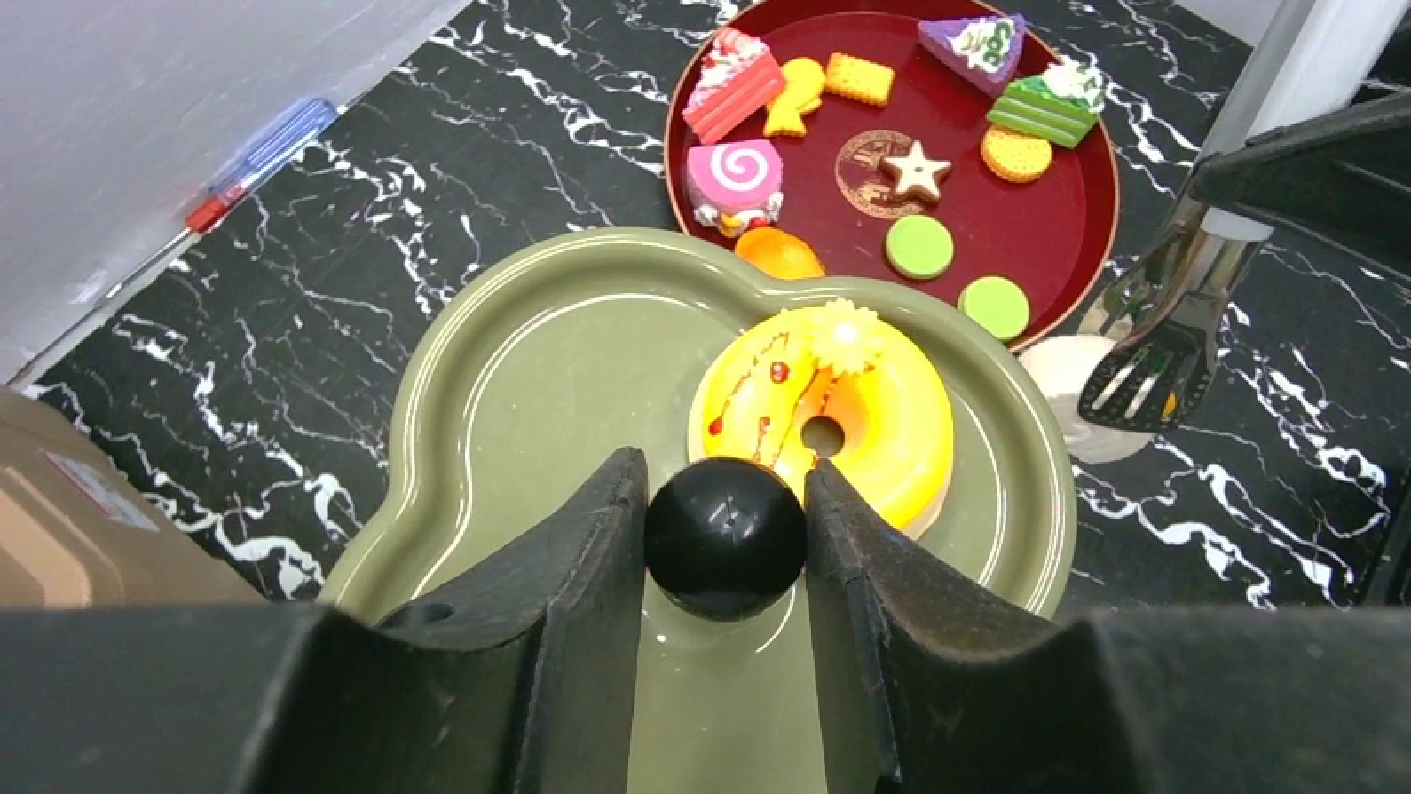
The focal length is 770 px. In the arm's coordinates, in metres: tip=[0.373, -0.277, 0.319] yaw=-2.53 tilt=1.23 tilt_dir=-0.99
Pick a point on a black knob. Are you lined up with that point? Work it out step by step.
Black knob: at (723, 535)
Spot straight below the gripper: (726, 466)
Gap right in the image: about -0.002 m
Gap up in the image: about -0.017 m
Image right, in the arm's axes = (cos(yaw), sin(yaw)) = (cos(-2.53), sin(-2.53)) = (-0.819, -0.574)
Image up, in the arm's axes = (-sin(yaw), cos(yaw)) = (0.574, -0.819)
Move = gap right * image right + gap up * image up = -0.002 * (-0.819, -0.574) + (-0.017) * (0.574, -0.819) = (-0.008, 0.015) m
Goal = tip + move = (0.373, -0.277) + (-0.008, 0.015) = (0.365, -0.262) m
Length of the move = sqrt((-0.008)^2 + 0.015^2) = 0.017 m
Lined up (within 0.02 m)? 0.017 < 0.02, so yes
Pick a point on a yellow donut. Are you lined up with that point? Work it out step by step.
Yellow donut: at (822, 359)
Spot straight below the gripper: (726, 466)
Gap right in the image: about 0.025 m
Gap up in the image: about 0.032 m
Image right, in the arm's axes = (cos(yaw), sin(yaw)) = (cos(-2.53), sin(-2.53)) = (-0.819, -0.574)
Image up, in the arm's axes = (-sin(yaw), cos(yaw)) = (0.574, -0.819)
Move = gap right * image right + gap up * image up = 0.025 * (-0.819, -0.574) + 0.032 * (0.574, -0.819) = (-0.002, -0.041) m
Goal = tip + move = (0.373, -0.277) + (-0.002, -0.041) = (0.371, -0.318) m
Length of the move = sqrt((-0.002)^2 + (-0.041)^2) = 0.041 m
Lined up (within 0.02 m)? 0.041 >= 0.02, so no
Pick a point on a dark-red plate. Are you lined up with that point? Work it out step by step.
Dark-red plate: at (1032, 230)
Spot straight below the gripper: (726, 466)
Gap right in the image: about 0.227 m
Gap up in the image: about 0.237 m
Image right, in the arm's axes = (cos(yaw), sin(yaw)) = (cos(-2.53), sin(-2.53)) = (-0.819, -0.574)
Image up, in the arm's axes = (-sin(yaw), cos(yaw)) = (0.574, -0.819)
Move = gap right * image right + gap up * image up = 0.227 * (-0.819, -0.574) + 0.237 * (0.574, -0.819) = (-0.050, -0.324) m
Goal = tip + move = (0.373, -0.277) + (-0.050, -0.324) = (0.323, -0.601) m
Length of the move = sqrt((-0.050)^2 + (-0.324)^2) = 0.328 m
Lined up (within 0.02 m)? 0.328 >= 0.02, so no
